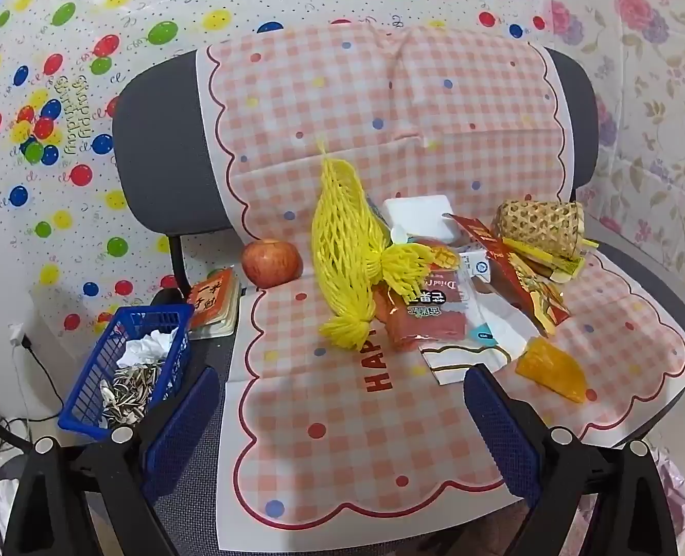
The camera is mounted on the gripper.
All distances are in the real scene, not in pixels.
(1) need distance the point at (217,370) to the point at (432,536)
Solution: Estimated: 260 millimetres.
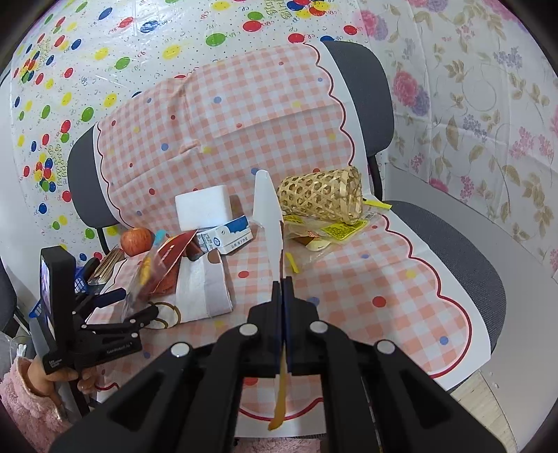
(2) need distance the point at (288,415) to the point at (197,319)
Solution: Estimated: 138 millimetres.
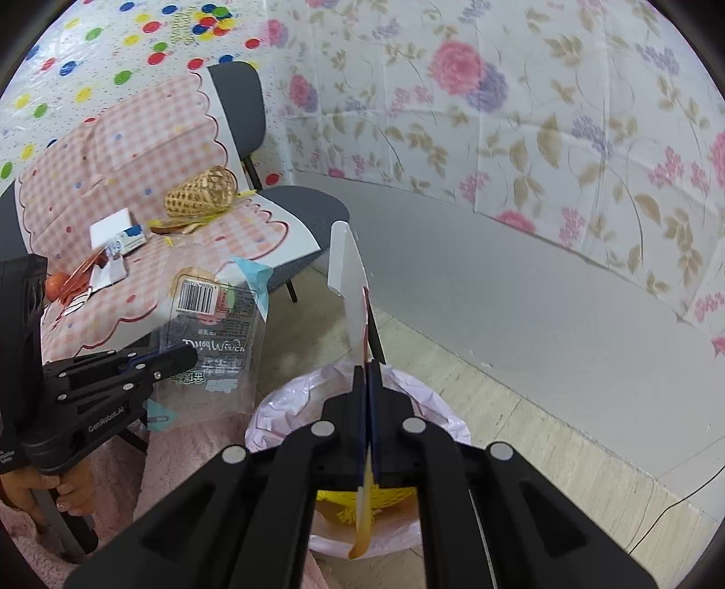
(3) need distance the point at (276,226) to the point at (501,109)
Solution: Estimated: 389 millimetres.
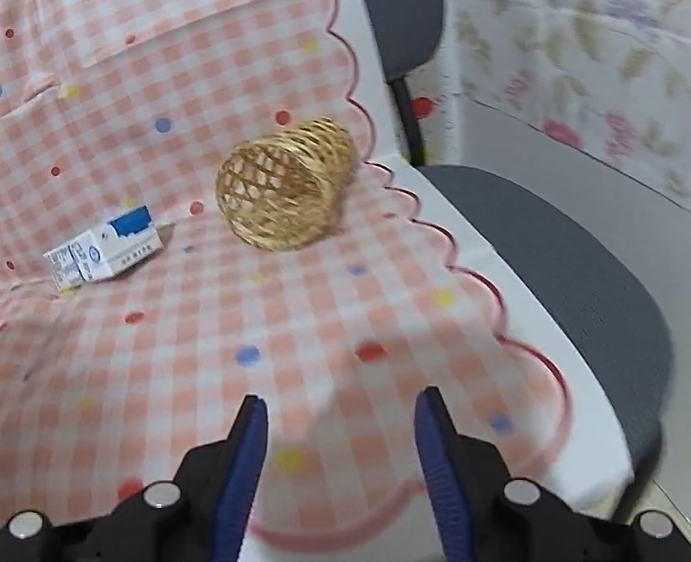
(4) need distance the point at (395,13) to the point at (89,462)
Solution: Estimated: 434 millimetres.
